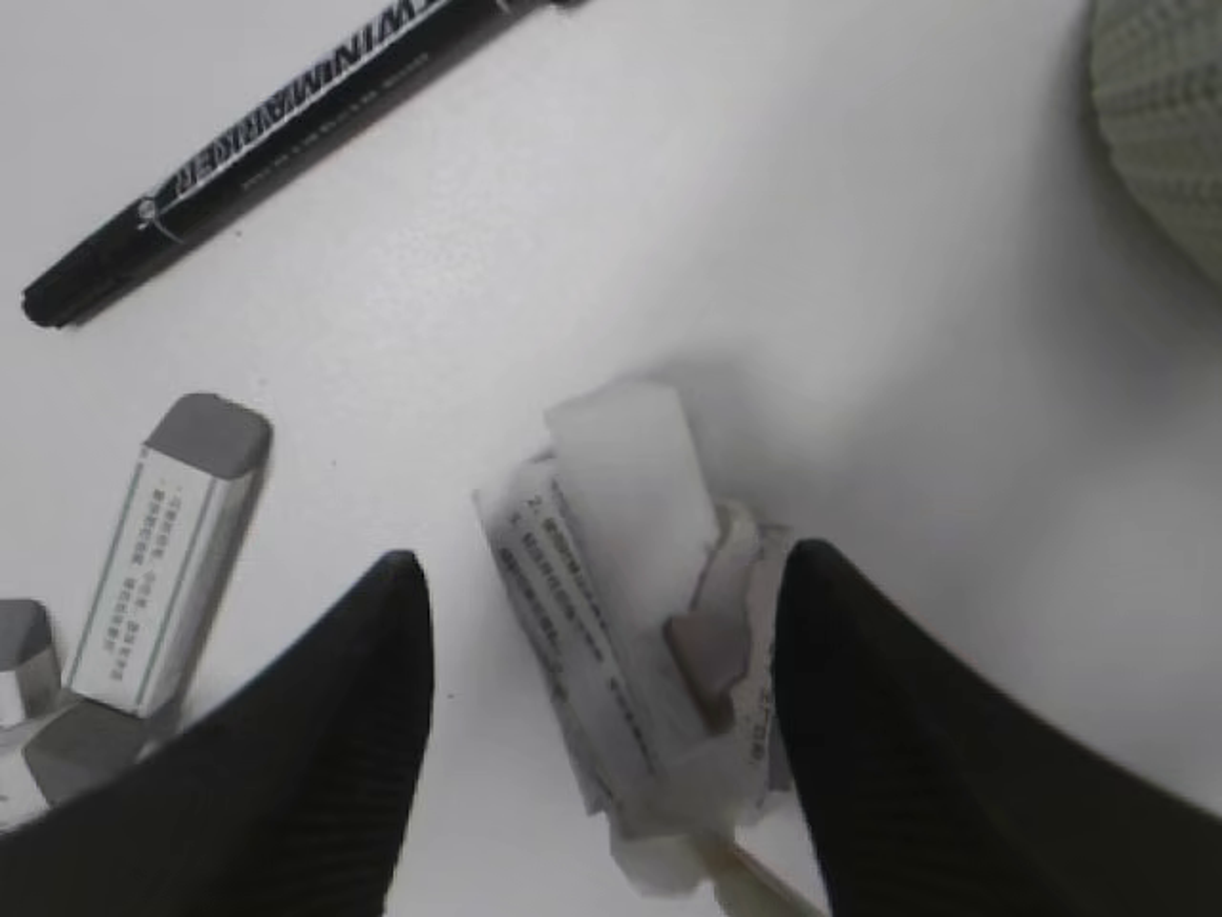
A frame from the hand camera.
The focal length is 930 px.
**Question:** Work out how long the eraser seen at [201, 463] is. (Unit: cm)
**Answer:** Looks like 5.3 centimetres.

